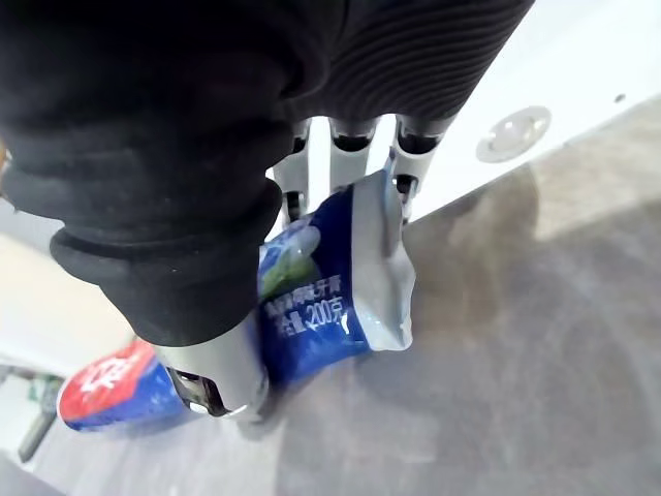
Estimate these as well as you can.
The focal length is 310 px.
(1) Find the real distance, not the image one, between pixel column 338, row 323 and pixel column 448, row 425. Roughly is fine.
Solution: 0.04 m
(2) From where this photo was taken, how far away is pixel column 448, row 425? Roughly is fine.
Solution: 0.09 m
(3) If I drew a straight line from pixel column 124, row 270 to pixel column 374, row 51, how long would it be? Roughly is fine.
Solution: 0.07 m
